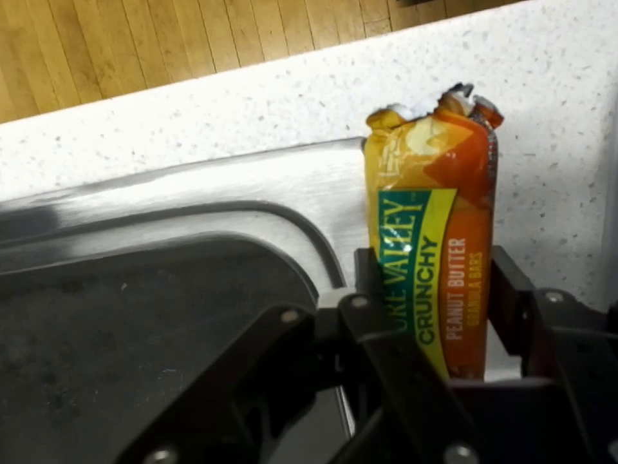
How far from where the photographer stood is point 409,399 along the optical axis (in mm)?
81

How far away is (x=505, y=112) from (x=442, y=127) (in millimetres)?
89

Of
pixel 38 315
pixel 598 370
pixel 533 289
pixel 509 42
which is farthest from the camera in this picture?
pixel 38 315

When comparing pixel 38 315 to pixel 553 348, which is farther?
pixel 38 315

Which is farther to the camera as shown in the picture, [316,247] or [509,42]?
[316,247]

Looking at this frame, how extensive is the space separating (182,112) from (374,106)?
0.095m

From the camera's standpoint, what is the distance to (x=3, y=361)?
17.95 inches

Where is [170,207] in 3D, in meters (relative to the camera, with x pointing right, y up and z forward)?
(-0.072, 0.013, 0.250)

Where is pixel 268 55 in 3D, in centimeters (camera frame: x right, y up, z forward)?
(-9.0, 39.7, 106.1)

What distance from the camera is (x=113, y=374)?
44.3 cm

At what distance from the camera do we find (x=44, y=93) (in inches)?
46.74

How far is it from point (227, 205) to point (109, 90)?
105.9cm

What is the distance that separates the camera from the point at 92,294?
1.389 ft

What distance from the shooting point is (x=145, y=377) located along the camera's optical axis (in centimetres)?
43.5

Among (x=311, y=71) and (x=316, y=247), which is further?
(x=316, y=247)

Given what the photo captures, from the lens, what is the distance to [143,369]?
0.434 meters

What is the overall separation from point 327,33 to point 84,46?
57.5 cm

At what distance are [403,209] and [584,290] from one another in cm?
13.5

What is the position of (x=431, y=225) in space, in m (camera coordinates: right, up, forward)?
(0.038, 0.002, 0.143)

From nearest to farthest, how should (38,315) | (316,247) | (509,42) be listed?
(509,42) → (316,247) → (38,315)

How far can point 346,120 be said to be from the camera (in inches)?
8.76

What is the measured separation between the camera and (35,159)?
0.852 feet

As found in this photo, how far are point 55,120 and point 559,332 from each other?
25.2 centimetres
